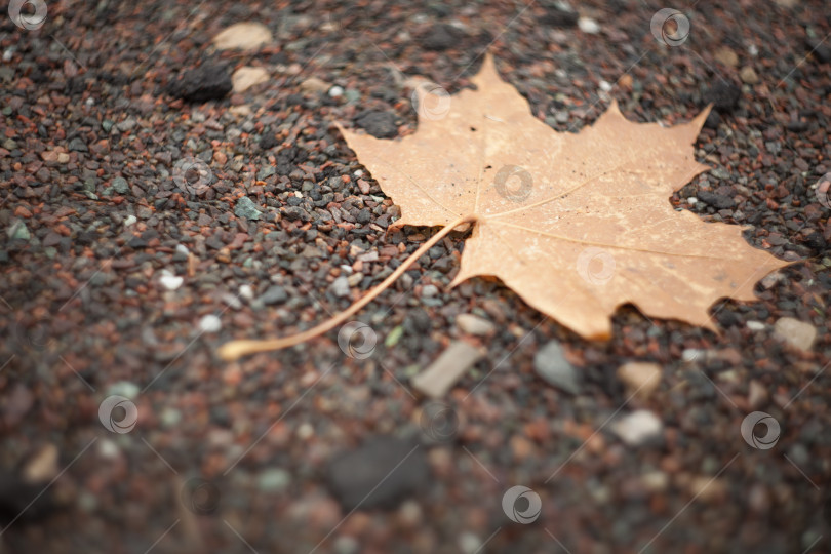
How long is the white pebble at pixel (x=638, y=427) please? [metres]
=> 0.012 m
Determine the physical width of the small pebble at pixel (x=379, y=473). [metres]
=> 0.023 m
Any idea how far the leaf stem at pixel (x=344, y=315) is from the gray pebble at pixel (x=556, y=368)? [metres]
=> 0.057 m
